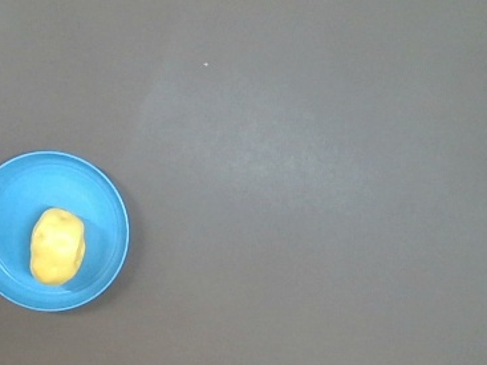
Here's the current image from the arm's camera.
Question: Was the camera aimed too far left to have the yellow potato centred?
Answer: No.

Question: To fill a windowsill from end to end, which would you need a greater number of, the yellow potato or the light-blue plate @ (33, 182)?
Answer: The yellow potato.

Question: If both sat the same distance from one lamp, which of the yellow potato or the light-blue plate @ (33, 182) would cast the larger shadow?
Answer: The light-blue plate.

